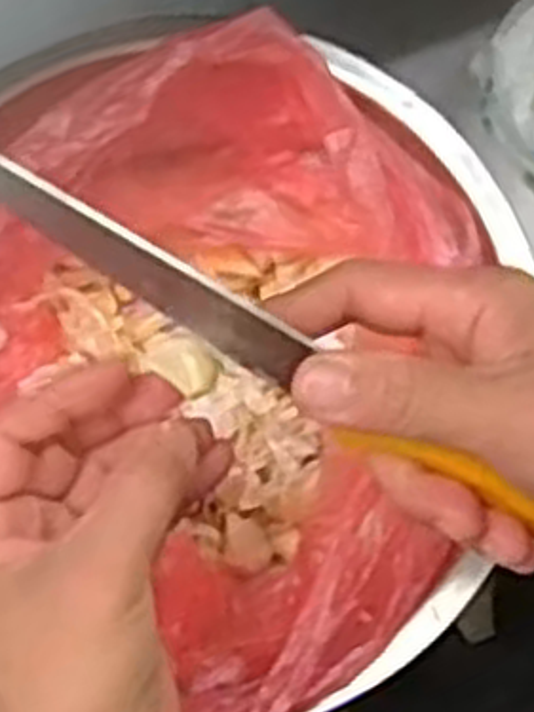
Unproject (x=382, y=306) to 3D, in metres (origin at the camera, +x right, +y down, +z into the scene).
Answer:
(0.034, -0.015, 0.389)

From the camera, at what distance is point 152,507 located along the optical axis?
0.398 metres

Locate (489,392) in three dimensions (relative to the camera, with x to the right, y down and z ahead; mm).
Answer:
(60, 10, 354)

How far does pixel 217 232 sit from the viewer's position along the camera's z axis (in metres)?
0.578

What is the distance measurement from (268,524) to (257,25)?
210mm

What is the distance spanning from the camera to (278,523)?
56.5 cm

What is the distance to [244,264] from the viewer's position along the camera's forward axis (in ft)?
1.955

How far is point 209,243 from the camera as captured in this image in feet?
1.916

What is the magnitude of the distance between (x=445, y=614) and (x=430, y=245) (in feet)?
0.461

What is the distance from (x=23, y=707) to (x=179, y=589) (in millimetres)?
136

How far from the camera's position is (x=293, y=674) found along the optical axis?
18.42 inches

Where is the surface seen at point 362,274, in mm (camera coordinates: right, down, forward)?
(28, -24, 390)

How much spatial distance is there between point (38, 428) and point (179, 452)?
0.046 metres

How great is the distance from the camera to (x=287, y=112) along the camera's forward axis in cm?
54.1

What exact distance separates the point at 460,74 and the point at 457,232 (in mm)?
154

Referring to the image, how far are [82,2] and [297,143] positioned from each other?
176 mm

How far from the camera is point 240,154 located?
545 millimetres

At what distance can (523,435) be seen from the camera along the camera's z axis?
0.350 meters
